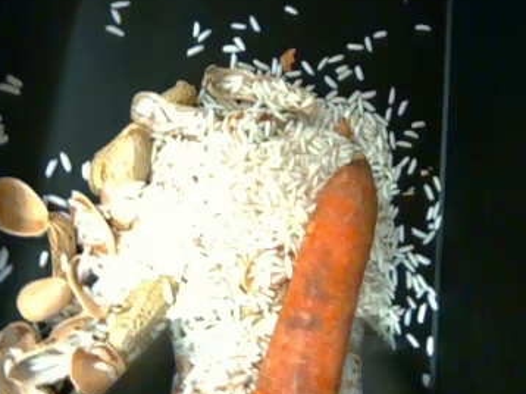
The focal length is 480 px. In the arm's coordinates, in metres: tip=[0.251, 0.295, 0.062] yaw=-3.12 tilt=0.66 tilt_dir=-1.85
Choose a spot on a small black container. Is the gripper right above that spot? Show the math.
Small black container: pixel (491, 128)
Where the gripper would land: (230, 311)
Offset right in the picture ≈ 0.095 m
Offset up in the picture ≈ 0.064 m
Picture right, in the arm's axes = (cos(yaw), sin(yaw)) = (cos(-3.12), sin(-3.12)) = (-1.000, -0.022)
Picture up, in the arm's axes = (-sin(yaw), cos(yaw)) = (0.022, -1.000)
Move = offset right × picture right + offset up × picture up = 0.095 × (-1.000, -0.022) + 0.064 × (0.022, -1.000) = (-0.094, -0.066) m
Target = tip + move = (0.251, 0.295) + (-0.094, -0.066) = (0.157, 0.229) m
Distance to move = √((-0.094)² + (-0.066)²) = 0.115 m
Lined up (within 0.02 m)? 0.115 ≥ 0.02, so no
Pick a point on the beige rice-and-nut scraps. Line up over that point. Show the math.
Beige rice-and-nut scraps: pixel (199, 218)
Where the gripper would land: (230, 311)
Offset right in the picture ≈ -0.009 m
Offset up in the picture ≈ 0.028 m
Picture right, in the arm's axes = (cos(yaw), sin(yaw)) = (cos(-3.12), sin(-3.12)) = (-1.000, -0.022)
Picture up, in the arm's axes = (-sin(yaw), cos(yaw)) = (0.022, -1.000)
Move = offset right × picture right + offset up × picture up = -0.009 × (-1.000, -0.022) + 0.028 × (0.022, -1.000) = (0.010, -0.028) m
Target = tip + move = (0.251, 0.295) + (0.010, -0.028) = (0.261, 0.267) m
Distance to move = √(0.010² + (-0.028)²) = 0.030 m
Already lined up (within 0.02 m)? 0.030 ≥ 0.02, so no
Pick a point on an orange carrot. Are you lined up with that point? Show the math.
Orange carrot: pixel (318, 296)
Where the gripper would land: (230, 311)
Offset right in the picture ≈ 0.025 m
Offset up in the picture ≈ 0.005 m
Picture right, in the arm's axes = (cos(yaw), sin(yaw)) = (cos(-3.12), sin(-3.12)) = (-1.000, -0.022)
Picture up, in the arm's axes = (-sin(yaw), cos(yaw)) = (0.022, -1.000)
Move = offset right × picture right + offset up × picture up = 0.025 × (-1.000, -0.022) + 0.005 × (0.022, -1.000) = (-0.025, -0.006) m
Target = tip + move = (0.251, 0.295) + (-0.025, -0.006) = (0.226, 0.289) m
Distance to move = √((-0.025)² + (-0.006)²) = 0.026 m
Lined up (within 0.02 m)? 0.026 ≥ 0.02, so no
